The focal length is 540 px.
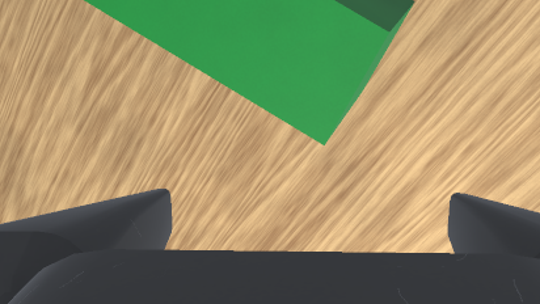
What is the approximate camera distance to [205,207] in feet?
0.945

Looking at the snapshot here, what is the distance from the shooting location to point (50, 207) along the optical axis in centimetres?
33.0

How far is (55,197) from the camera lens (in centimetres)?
32.5

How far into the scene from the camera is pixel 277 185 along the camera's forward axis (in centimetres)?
26.6

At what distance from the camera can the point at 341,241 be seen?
0.265m

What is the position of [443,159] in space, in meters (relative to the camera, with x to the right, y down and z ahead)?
(0.075, 0.003, 0.228)

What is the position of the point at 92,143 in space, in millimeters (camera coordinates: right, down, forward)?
(-94, -5, 298)

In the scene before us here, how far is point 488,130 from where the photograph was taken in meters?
0.216

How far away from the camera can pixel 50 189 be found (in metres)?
0.324

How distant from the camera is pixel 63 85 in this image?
0.289 m

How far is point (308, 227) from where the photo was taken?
0.883 feet
